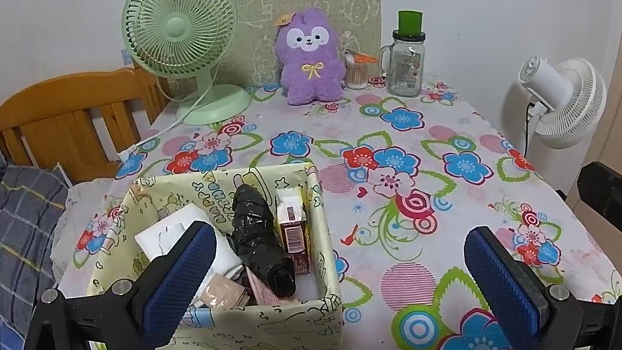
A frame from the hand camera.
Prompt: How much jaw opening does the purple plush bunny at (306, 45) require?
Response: 120 millimetres

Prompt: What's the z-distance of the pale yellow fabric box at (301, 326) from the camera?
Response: 172 millimetres

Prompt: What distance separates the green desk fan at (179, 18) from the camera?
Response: 418 millimetres

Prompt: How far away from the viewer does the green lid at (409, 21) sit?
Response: 582 millimetres

